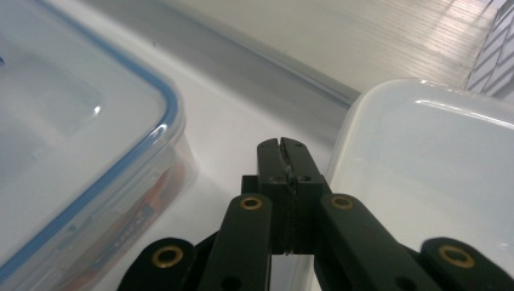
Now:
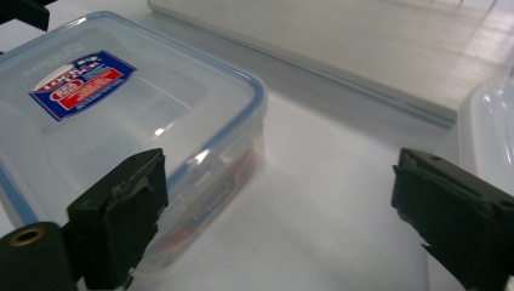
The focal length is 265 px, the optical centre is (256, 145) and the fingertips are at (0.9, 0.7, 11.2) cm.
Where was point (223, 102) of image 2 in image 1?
[124, 115]
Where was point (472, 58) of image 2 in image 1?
[433, 53]
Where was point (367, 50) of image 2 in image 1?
[324, 35]
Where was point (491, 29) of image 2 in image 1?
[456, 18]
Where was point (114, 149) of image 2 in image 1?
out of view
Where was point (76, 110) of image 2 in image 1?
out of view
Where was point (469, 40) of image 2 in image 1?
[433, 30]
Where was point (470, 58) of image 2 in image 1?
[431, 53]
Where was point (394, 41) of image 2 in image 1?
[355, 26]
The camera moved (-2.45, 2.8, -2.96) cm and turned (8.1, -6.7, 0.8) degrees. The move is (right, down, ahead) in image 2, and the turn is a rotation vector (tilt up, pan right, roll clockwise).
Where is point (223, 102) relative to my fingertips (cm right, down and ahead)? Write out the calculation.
Match in image 1: (124, 115)
Lens distortion: small
With the camera's turn undone = (124, 115) rotated by (-8.1, 6.7, -0.8) degrees = (161, 155)
Disparity in x = 161 - 223 = -62 px
Pixels from centre = 161 - 256 = -95 px
Depth = (focal length * move right - pixels from centre * move ahead) / disparity = (265 * (-2.45) - (-95) * (-2.96)) / (-62) = (-649.25 - 281.2) / (-62) = -930.45 / (-62) = 15.0 cm
Right of the camera = (x - centre x) * depth / focal length = (223 - 256) * 15.0 / 265 = -1.9 cm
Down from the camera = (y - centre y) * depth / focal length = (102 - 145) * 15.0 / 265 = -2.4 cm
Offset = (right, down, depth) - fingertips = (-1.9, -2.4, 15.0) - (0.9, 0.7, 11.2) = (-2.8, -3.1, 3.8) cm
Would closing now pinch that exact spot? no
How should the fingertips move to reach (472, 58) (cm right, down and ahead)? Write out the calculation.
Match in image 1: (433, 53)
Lens distortion: small
With the camera's turn undone = (433, 53) rotated by (-8.1, 6.7, -0.8) degrees = (472, 84)
Disparity in y = 84 - 58 = 26 px
Pixels from centre = 84 - 145 = -61 px
Depth = (focal length * move down - pixels from centre * move ahead) / disparity = (265 * 2.8 - (-61) * (-2.96)) / 26 = (742 - 180.56) / 26 = 561.44 / 26 = 21.6 cm
Right of the camera: about 17.8 cm
Down from the camera: about -7.1 cm
Offset = (right, down, depth) - fingertips = (17.8, -7.1, 21.6) - (0.9, 0.7, 11.2) = (16.9, -7.8, 10.4) cm
Would closing now pinch that exact spot? no
